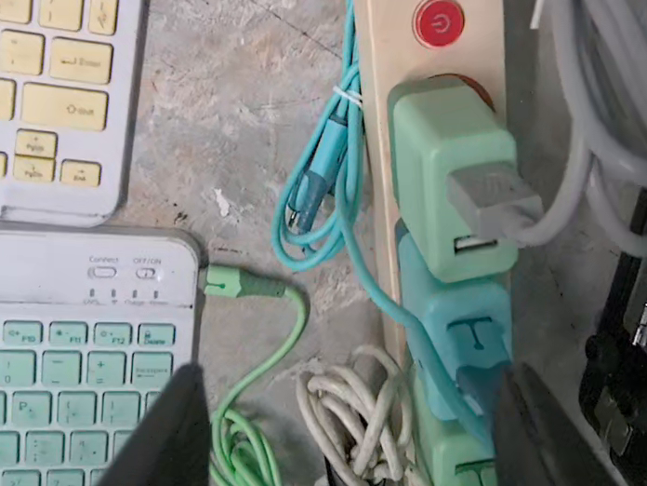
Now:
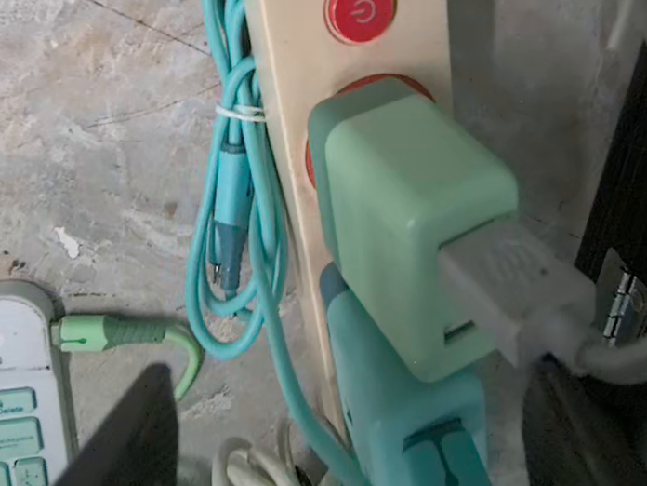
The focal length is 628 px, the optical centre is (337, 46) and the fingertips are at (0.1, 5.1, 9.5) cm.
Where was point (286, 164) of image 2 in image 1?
[376, 135]
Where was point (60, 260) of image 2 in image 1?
[213, 216]
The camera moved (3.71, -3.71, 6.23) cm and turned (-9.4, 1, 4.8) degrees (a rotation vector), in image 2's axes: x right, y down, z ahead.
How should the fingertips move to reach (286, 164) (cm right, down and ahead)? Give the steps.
Match in image 1: (376, 135)
Lens distortion: small
Corrected for the turn = (376, 135) rotated by (9.4, -1, -4.8) degrees = (368, 28)
Shift in y = 28 - 164 = -136 px
Pixels from centre = 28 - 46 = -18 px
Depth = (focal length * move down - pixels from centre * move ahead) / shift = (628 * (-3.71) - (-18) * 6.23) / (-136) = (-2329.88 - (-112.14)) / (-136) = -2217.74 / (-136) = 16.3 cm
Right of the camera: about -1.3 cm
Down from the camera: about 2.9 cm
Offset = (right, down, depth) - fingertips = (-1.3, 2.9, 16.3) - (0.1, 5.1, 9.5) = (-1.4, -2.2, 6.8) cm
Between the fingers? no
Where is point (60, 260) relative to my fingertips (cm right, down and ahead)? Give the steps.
Match in image 1: (213, 216)
Lens distortion: small
Corrected for the turn = (213, 216) rotated by (9.4, -1, -4.8) degrees = (216, 120)
Shift in x = 216 - 60 = 156 px
Pixels from centre = 216 - 337 = -121 px
Depth = (focal length * move right - pixels from centre * move ahead) / shift = (628 * 3.71 - (-121) * 6.23) / 156 = (2329.88 - (-753.83)) / 156 = 3083.71 / 156 = 19.8 cm
Right of the camera: about -8.7 cm
Down from the camera: about 6.3 cm
Offset = (right, down, depth) - fingertips = (-8.7, 6.3, 19.8) - (0.1, 5.1, 9.5) = (-8.8, 1.2, 10.3) cm
Between the fingers? no
